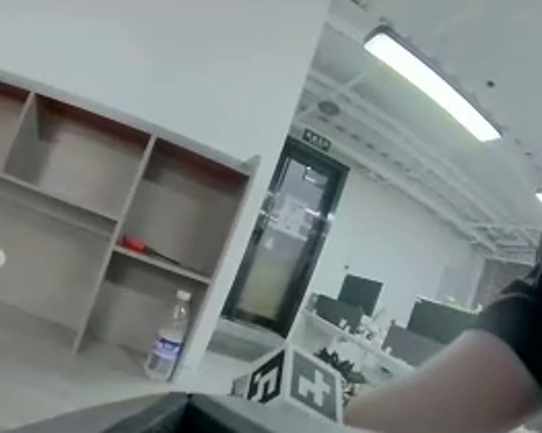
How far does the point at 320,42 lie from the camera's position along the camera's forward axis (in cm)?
247.0

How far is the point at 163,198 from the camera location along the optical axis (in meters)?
0.762

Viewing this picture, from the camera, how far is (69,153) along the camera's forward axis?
66.8 cm

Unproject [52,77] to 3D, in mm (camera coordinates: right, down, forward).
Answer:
(-546, -389, 657)

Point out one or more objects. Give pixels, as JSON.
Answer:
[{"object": "water bottle", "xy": [167, 337]}]

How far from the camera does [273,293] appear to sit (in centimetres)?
396.4

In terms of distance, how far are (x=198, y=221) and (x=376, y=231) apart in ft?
13.027

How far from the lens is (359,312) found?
3198 millimetres

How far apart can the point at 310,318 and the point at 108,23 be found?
3759mm

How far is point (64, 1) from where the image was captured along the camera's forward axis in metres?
0.665

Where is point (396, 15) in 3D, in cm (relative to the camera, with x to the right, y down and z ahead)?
(89.8, -134.3, 197.3)

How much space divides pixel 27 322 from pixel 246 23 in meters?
1.021

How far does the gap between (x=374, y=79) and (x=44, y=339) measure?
2995 mm

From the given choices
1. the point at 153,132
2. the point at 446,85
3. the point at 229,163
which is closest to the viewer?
the point at 153,132

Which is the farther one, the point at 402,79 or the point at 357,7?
the point at 402,79

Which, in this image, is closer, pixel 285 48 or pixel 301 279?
pixel 285 48

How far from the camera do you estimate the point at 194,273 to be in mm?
692

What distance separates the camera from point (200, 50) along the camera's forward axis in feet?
2.676
